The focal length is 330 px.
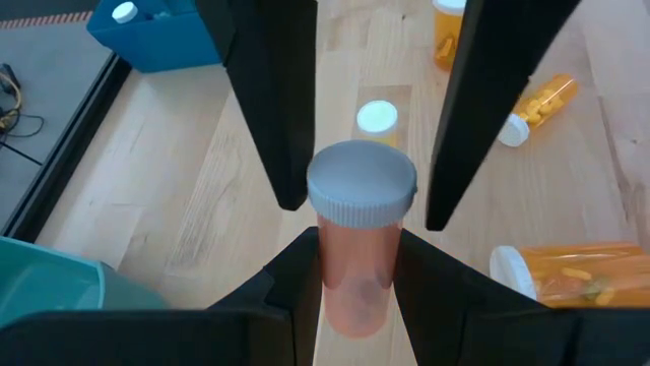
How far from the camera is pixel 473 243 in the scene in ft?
0.728

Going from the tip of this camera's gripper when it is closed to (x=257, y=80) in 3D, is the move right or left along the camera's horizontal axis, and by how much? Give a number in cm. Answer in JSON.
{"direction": "left", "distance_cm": 2.4}

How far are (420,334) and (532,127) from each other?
0.225 metres

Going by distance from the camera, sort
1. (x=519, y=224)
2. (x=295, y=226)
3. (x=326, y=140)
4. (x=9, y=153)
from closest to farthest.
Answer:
(x=519, y=224) < (x=295, y=226) < (x=326, y=140) < (x=9, y=153)

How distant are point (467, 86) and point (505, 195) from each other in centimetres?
20.3

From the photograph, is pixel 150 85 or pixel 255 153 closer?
pixel 255 153

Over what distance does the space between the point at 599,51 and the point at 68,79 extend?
2.535 meters

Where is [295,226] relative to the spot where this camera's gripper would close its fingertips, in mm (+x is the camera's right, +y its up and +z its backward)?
(-36, -13, -150)

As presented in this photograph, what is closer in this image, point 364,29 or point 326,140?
point 326,140

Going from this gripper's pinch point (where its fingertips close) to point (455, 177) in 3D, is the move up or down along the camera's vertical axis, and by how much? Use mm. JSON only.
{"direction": "up", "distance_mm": 21}

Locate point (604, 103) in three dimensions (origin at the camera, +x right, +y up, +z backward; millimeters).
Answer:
(208, 62, -244)

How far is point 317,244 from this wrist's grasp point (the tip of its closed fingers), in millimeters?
22

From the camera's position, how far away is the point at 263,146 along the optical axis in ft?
0.245

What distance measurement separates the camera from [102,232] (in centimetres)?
30.3

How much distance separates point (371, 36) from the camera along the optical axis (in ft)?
1.102

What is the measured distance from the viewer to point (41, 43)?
2.261m

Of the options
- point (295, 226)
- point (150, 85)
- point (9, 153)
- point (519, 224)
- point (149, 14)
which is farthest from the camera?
point (9, 153)

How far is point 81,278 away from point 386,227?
12.14 inches

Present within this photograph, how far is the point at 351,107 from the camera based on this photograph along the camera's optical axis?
0.300 metres

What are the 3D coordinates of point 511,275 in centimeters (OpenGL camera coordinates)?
(9.8, -4.8, -17.5)

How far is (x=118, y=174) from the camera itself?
0.332 meters

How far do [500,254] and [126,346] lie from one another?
195mm

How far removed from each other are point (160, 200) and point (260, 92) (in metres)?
0.276

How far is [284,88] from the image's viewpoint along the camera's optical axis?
7.0 cm

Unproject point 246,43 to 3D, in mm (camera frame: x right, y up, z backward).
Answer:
(-16, 28, -63)

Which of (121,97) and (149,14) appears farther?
(149,14)

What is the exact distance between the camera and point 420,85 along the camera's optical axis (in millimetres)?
292
